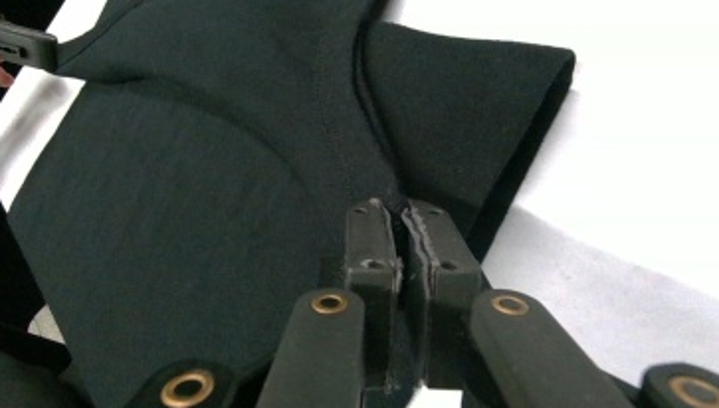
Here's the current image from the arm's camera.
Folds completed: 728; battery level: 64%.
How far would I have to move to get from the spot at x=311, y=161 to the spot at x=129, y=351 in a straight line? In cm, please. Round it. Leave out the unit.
13
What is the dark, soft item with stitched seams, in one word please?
Garment
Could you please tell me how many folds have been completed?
728 folds have been completed.
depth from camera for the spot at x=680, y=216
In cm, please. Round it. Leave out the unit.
10
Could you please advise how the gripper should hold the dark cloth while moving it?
Pinch it firmly, lift gently
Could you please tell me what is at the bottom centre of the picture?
A black robotic gripper
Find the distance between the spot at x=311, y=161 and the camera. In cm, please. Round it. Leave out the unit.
16
